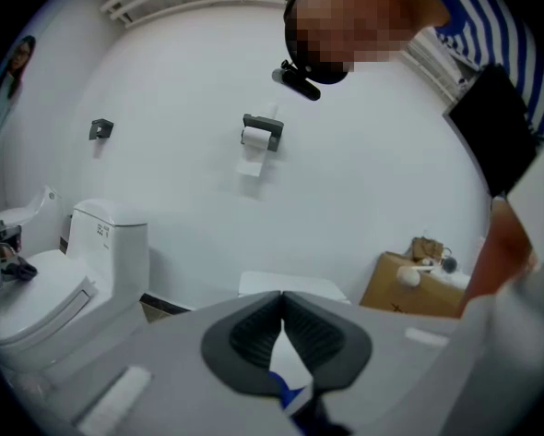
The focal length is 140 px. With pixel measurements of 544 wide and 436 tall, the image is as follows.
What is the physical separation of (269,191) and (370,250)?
2.251ft

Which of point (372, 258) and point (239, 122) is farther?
point (372, 258)

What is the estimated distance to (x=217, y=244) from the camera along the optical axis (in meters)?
0.659

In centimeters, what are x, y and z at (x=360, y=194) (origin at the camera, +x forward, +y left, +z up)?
(66.5, -47.8, 13.1)

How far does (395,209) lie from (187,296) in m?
1.374

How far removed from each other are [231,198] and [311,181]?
1.258 ft

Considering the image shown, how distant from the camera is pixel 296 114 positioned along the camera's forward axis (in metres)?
0.596

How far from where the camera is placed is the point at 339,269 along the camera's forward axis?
714mm

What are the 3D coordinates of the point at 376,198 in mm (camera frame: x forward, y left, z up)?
(675, -596, 119)

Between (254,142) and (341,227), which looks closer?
(254,142)

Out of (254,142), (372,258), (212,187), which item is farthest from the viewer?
(372,258)

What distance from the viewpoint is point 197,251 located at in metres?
0.659

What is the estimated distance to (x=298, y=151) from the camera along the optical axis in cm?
62.1

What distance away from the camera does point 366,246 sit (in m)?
0.710

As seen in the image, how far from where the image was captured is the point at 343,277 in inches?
28.47

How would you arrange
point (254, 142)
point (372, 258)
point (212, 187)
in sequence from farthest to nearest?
point (372, 258)
point (212, 187)
point (254, 142)

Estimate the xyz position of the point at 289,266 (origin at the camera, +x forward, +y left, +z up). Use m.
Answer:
(0.693, -0.088, -0.252)

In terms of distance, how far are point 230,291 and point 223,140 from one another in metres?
0.773

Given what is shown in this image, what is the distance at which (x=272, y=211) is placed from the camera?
2.140 feet

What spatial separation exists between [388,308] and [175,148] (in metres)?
1.396

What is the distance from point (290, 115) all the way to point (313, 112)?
0.124 metres

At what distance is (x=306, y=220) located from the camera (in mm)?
666
